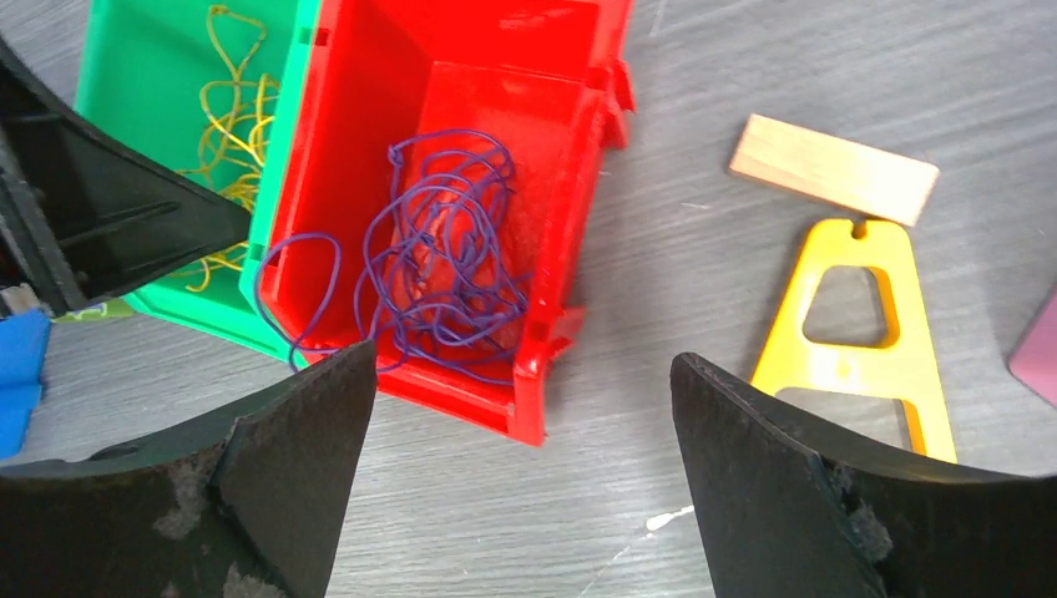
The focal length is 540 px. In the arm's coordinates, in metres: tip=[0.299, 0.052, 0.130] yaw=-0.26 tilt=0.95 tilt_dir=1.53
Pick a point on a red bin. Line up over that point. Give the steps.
Red bin: pixel (499, 100)
Going straight down, the gripper lands at: (559, 353)
Error right in the image ≈ -0.047 m
Error up in the image ≈ 0.123 m
Image right, in the arm's axes = (cos(yaw), sin(yaw)) = (cos(-0.26), sin(-0.26)) = (0.966, -0.257)
Image up, in the arm's axes = (-sin(yaw), cos(yaw)) = (0.257, 0.966)
Move = error right * image right + error up * image up = -0.047 * (0.966, -0.257) + 0.123 * (0.257, 0.966) = (-0.014, 0.131) m
New position = tip + move = (0.299, 0.052) + (-0.014, 0.131) = (0.285, 0.183) m
Length of the move = sqrt((-0.014)^2 + 0.131^2) = 0.132 m
Already lined up (within 0.02 m)? 0.132 >= 0.02, so no
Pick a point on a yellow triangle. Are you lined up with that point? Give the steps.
Yellow triangle: pixel (859, 324)
Going straight down, the gripper lands at: (559, 353)
Error right in the image ≈ 0.114 m
Error up in the image ≈ 0.011 m
Image right, in the arm's axes = (cos(yaw), sin(yaw)) = (cos(-0.26), sin(-0.26)) = (0.966, -0.257)
Image up, in the arm's axes = (-sin(yaw), cos(yaw)) = (0.257, 0.966)
Move = error right * image right + error up * image up = 0.114 * (0.966, -0.257) + 0.011 * (0.257, 0.966) = (0.113, -0.019) m
New position = tip + move = (0.299, 0.052) + (0.113, -0.019) = (0.412, 0.033) m
Length of the move = sqrt(0.113^2 + (-0.019)^2) = 0.115 m
Lined up (within 0.02 m)? 0.115 >= 0.02, so no
